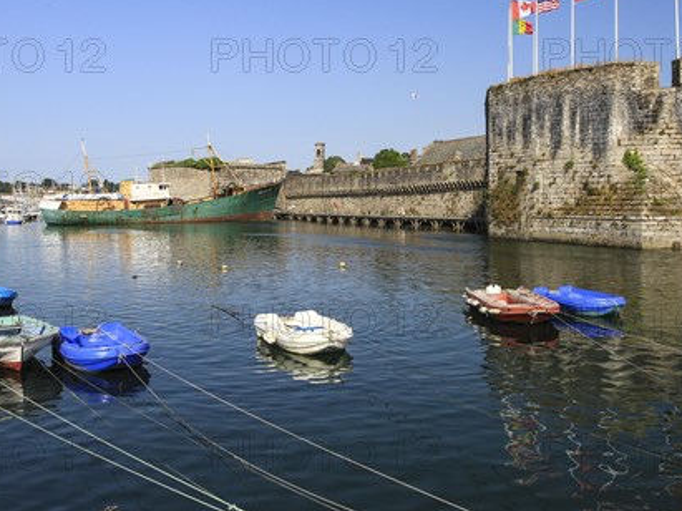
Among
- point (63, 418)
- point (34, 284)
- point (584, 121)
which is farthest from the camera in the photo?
point (584, 121)

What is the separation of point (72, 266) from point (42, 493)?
3115 cm

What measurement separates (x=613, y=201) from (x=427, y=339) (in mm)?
23756

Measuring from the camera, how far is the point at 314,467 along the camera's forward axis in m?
10.6

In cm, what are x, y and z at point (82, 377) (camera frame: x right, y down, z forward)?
(-566, 267, 1623)

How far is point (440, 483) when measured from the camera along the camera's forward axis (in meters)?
9.86

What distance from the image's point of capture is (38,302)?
27153mm

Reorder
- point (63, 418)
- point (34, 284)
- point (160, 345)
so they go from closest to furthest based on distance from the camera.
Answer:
point (63, 418)
point (160, 345)
point (34, 284)

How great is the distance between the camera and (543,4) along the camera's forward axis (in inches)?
1577

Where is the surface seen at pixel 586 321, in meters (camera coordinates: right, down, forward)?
(6.93, 1.85, 20.19)

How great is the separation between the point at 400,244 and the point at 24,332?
32.4m

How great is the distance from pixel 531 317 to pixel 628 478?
33.1ft

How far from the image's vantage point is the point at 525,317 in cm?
1971

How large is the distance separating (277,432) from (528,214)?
115 ft

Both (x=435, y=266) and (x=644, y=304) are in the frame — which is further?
(x=435, y=266)

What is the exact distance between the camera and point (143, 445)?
11.9m

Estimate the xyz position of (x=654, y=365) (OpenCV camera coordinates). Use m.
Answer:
(6.71, 2.36, 15.27)

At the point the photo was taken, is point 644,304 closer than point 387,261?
Yes

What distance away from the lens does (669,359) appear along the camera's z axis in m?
15.7

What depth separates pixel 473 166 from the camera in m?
57.4

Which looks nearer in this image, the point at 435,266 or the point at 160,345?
the point at 160,345

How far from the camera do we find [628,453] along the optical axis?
1057 cm

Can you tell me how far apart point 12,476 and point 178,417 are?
10.0 ft
